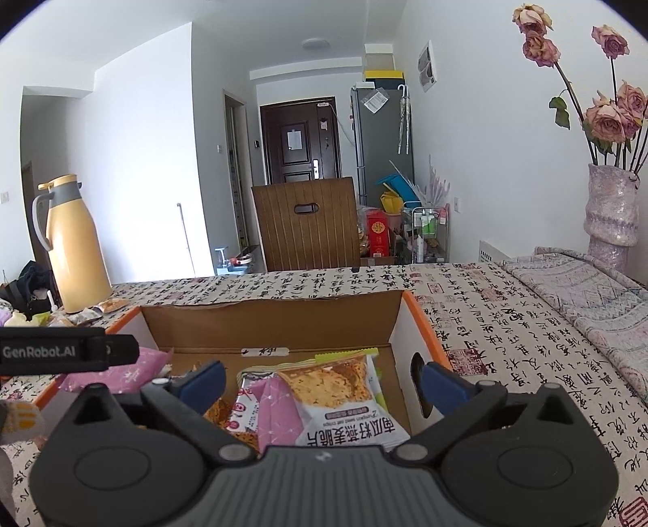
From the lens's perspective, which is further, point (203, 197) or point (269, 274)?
point (203, 197)

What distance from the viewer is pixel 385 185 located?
260.7cm

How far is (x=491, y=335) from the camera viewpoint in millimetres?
333

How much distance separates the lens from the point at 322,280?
0.558 m

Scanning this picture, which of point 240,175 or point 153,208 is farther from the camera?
point 240,175

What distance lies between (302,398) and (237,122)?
4.267 meters

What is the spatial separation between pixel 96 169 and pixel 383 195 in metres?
3.022

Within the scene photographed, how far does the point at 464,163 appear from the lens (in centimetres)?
145.3

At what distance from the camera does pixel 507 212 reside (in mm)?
1063

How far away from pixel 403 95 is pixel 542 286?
280.4 centimetres

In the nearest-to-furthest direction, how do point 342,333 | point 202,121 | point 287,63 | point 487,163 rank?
point 342,333 → point 487,163 → point 202,121 → point 287,63

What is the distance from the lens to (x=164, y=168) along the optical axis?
2.387m

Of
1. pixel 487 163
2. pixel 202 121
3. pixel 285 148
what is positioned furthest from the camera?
pixel 285 148

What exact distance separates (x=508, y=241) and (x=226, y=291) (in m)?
1.113

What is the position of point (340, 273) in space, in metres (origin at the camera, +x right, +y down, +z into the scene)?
(0.030, -0.039, 0.590)

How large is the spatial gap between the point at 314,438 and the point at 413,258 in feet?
6.363

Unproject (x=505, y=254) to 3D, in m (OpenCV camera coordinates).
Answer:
(0.772, -0.165, 1.121)

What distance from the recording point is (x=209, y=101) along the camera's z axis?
8.185ft

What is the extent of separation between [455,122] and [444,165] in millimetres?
384

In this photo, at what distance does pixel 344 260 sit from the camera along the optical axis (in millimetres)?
1177

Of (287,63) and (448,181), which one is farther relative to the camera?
(287,63)

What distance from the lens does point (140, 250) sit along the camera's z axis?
8.901ft

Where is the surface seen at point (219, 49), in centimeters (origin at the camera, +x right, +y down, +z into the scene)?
(-123.3, -284.8, 250.2)
